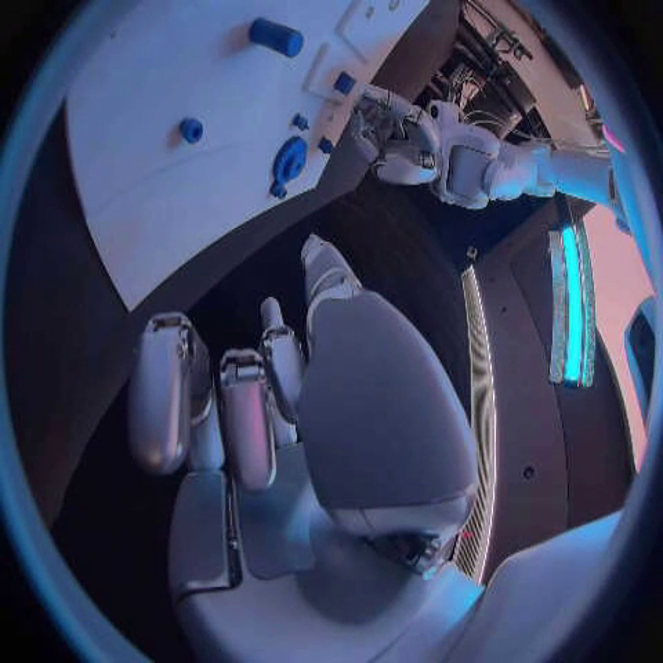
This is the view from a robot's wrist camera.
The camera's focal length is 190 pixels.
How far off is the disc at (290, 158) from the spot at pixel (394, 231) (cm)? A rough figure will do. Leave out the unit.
161

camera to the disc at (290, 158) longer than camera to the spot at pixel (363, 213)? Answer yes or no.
no

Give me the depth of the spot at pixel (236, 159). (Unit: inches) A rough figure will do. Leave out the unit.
6

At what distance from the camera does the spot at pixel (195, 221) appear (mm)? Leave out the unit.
155

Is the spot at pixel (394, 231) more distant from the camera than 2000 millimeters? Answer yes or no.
no

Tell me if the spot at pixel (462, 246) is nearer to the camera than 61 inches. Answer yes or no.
no

